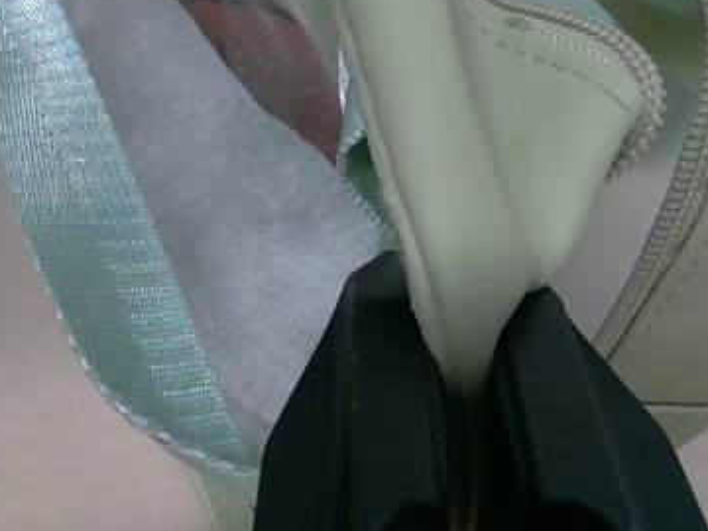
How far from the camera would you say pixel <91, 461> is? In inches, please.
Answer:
Approximately 8 inches.
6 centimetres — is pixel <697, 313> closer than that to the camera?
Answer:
no
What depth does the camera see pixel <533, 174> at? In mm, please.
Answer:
Roughly 82 millimetres.
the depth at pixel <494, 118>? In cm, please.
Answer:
It's roughly 8 centimetres from the lens.
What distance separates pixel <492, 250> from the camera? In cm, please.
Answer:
Close to 7 centimetres.
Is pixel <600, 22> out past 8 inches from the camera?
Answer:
no
